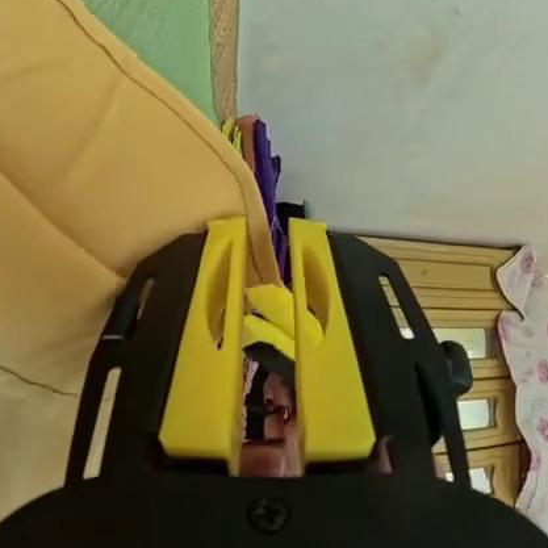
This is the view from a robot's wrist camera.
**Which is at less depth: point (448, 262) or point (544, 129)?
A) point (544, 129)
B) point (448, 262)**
A

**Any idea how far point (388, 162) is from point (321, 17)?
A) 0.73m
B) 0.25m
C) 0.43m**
A

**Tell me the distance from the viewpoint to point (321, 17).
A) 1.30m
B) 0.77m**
B

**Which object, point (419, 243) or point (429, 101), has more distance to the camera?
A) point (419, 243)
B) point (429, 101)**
A

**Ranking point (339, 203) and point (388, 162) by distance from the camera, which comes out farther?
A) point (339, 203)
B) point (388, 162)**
A

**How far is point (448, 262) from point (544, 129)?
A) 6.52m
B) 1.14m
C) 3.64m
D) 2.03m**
B

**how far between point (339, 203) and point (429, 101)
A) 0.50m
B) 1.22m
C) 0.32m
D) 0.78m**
D

